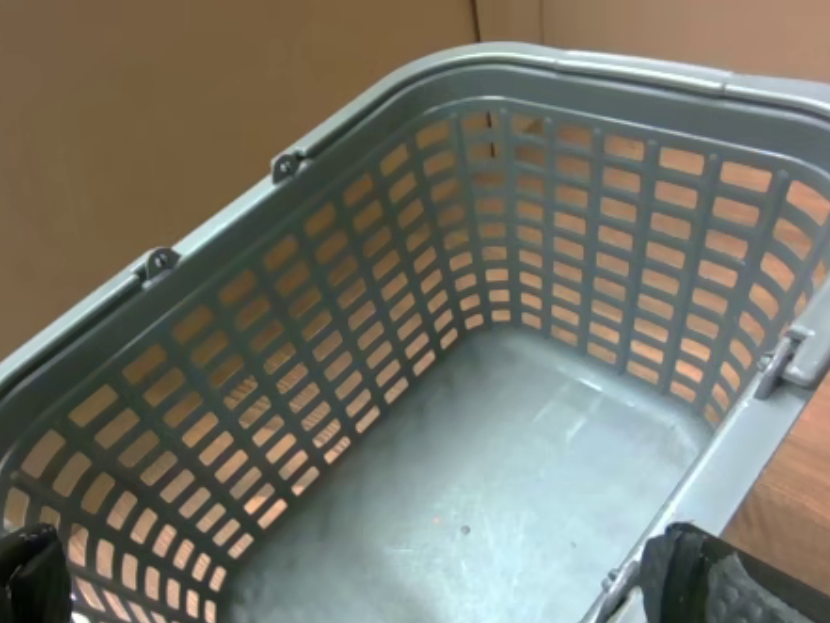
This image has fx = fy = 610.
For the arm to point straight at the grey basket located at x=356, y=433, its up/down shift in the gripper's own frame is 22.9 centimetres down.
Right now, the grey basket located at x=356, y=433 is 42.9 centimetres from the gripper tips.
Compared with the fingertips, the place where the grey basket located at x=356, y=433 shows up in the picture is higher.
